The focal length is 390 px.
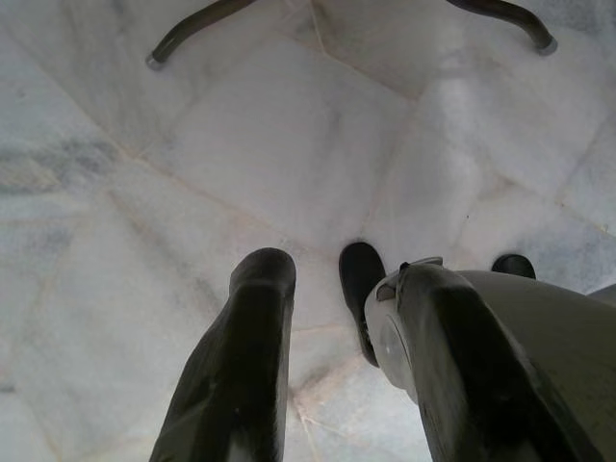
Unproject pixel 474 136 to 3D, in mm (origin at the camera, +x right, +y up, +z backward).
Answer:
(268, 159, -640)

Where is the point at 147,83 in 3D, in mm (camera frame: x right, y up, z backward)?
(-271, 248, -644)

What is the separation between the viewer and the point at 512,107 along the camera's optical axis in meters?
0.641

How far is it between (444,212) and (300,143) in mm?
260

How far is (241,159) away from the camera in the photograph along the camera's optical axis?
0.642m

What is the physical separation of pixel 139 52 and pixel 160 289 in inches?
15.54

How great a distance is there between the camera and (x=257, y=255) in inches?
3.89

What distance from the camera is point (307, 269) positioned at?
2.094ft

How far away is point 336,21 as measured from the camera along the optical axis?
0.643 m

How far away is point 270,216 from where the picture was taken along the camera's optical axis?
2.101ft

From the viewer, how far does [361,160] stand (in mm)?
640

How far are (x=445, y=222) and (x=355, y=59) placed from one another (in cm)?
30.7

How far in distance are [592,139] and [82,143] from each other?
0.844 m

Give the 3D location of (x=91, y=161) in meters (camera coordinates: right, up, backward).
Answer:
(-0.364, 0.119, -0.645)

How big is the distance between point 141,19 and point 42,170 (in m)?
0.301

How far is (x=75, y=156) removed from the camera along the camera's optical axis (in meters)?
0.646

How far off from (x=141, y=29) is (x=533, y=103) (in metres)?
0.660

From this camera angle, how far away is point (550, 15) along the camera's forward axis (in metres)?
0.642
